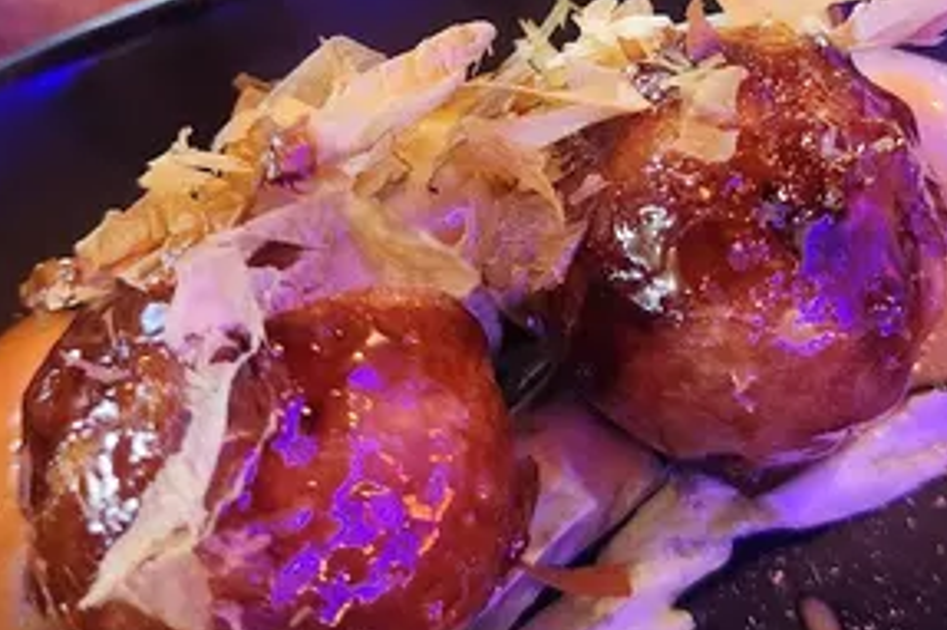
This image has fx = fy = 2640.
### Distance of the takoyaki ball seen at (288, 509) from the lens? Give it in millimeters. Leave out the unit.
204

